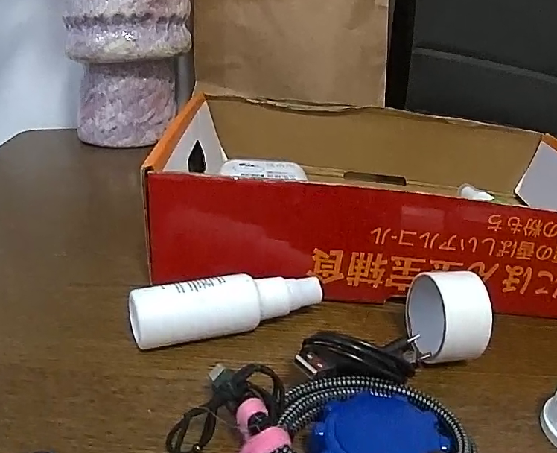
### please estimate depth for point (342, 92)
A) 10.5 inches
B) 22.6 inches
B

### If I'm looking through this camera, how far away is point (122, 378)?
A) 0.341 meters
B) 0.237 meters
B

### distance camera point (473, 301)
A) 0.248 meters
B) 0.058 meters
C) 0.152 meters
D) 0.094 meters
A

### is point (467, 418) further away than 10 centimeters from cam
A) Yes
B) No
A

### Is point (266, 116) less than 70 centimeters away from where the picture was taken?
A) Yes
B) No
A

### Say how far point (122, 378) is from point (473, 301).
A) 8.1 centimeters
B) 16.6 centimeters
B

